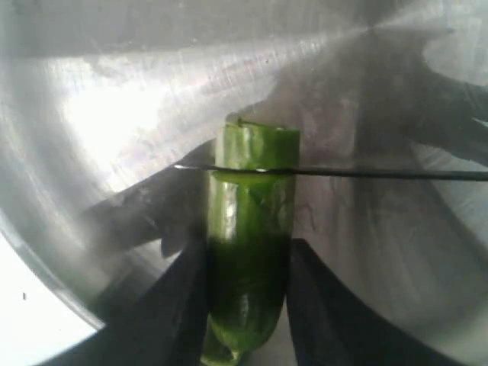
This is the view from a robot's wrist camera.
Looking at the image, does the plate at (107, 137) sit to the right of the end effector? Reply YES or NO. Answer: NO.
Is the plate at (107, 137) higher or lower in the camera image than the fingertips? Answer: Higher.
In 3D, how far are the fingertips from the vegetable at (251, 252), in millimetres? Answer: 21 mm.
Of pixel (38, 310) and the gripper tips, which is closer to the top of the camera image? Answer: The gripper tips.
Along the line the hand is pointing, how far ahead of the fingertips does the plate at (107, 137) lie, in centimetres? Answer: 1.2 cm.
